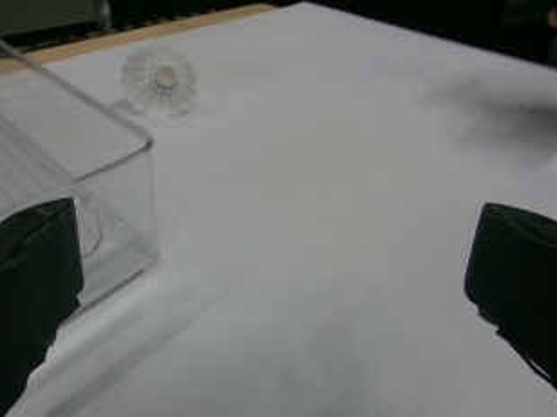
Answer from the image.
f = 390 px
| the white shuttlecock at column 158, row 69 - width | 6.3 cm |
